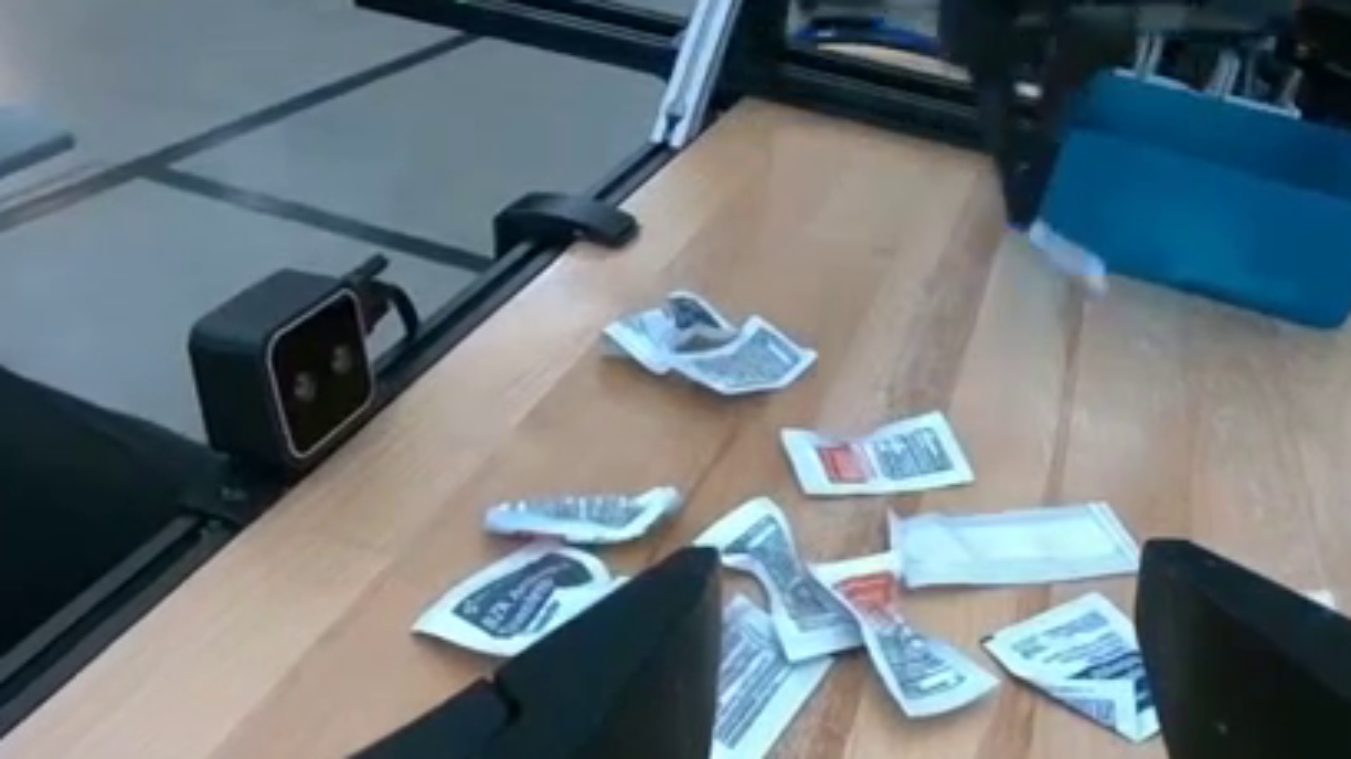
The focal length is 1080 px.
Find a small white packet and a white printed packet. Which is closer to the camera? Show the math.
Small white packet: at (902, 459), depth ≈ 38.4 cm
White printed packet: at (521, 598), depth ≈ 29.5 cm
Compare the depths: 29.5 < 38.4
Closer: white printed packet
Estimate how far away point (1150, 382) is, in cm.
46.0
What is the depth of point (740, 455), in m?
0.374
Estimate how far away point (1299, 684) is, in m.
0.076
